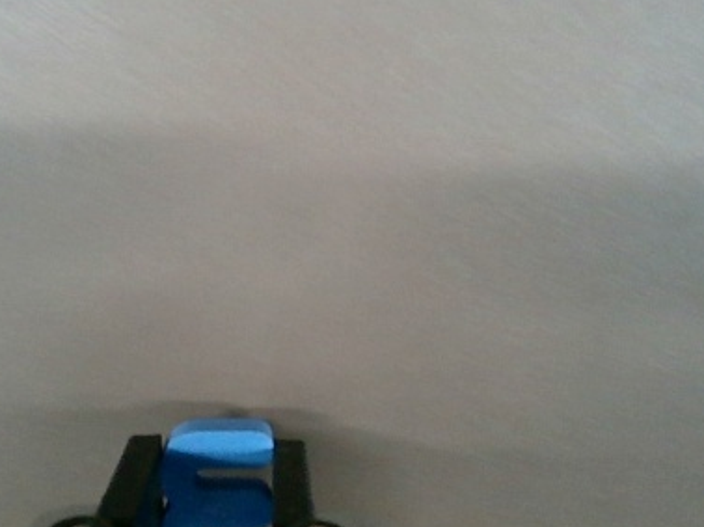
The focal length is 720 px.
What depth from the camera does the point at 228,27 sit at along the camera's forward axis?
5.99 inches

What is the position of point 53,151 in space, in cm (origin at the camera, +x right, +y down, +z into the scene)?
(-6.8, -2.5, 15.7)

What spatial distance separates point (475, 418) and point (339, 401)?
1.22 inches

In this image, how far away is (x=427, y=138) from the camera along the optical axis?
158 millimetres

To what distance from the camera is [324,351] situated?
16.7 centimetres

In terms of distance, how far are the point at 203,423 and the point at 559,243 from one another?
0.086 m

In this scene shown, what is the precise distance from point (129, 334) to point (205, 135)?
0.164ft

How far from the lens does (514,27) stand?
154 mm

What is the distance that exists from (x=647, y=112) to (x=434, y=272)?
0.055m

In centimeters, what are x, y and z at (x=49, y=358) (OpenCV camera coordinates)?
(-7.2, 2.3, 16.6)

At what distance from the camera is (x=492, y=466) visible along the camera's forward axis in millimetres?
172

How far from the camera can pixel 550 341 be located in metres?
0.167

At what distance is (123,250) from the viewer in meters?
0.161

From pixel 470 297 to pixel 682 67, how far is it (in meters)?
0.064

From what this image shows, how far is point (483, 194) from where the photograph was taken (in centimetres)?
16.0

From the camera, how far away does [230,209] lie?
0.524 feet

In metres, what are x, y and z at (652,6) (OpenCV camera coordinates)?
(0.061, -0.053, 0.154)

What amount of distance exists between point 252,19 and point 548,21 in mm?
62
